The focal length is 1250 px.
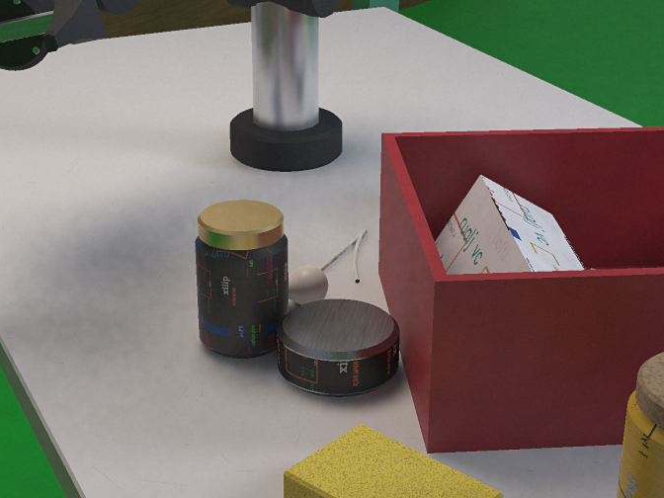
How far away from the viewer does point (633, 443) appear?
0.637 m

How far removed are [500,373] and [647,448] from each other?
0.148 m

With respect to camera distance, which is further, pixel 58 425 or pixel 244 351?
pixel 244 351

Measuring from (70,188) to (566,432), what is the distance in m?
0.584

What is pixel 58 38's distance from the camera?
2.625ft

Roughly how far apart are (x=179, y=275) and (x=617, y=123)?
0.579 m

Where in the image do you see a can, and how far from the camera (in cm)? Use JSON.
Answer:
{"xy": [338, 347], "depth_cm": 83.2}

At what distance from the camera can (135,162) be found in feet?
4.072

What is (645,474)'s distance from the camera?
24.85 inches

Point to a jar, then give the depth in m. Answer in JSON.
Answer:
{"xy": [241, 277], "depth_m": 0.854}

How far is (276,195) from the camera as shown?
1166 mm

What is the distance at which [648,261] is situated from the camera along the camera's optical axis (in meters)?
1.023

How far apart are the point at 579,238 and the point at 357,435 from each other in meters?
0.343

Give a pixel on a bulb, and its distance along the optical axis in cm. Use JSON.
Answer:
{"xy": [307, 285], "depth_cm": 94.4}

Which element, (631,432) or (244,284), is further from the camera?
(244,284)

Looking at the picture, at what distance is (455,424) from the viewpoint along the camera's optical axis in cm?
77.4

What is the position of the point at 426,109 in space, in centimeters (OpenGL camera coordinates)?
(10.6, 15.7, -139.8)

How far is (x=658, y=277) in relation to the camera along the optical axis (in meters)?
0.742

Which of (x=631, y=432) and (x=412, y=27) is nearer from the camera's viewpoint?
(x=631, y=432)

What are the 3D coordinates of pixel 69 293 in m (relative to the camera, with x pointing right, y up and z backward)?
(-0.205, -0.035, -0.979)
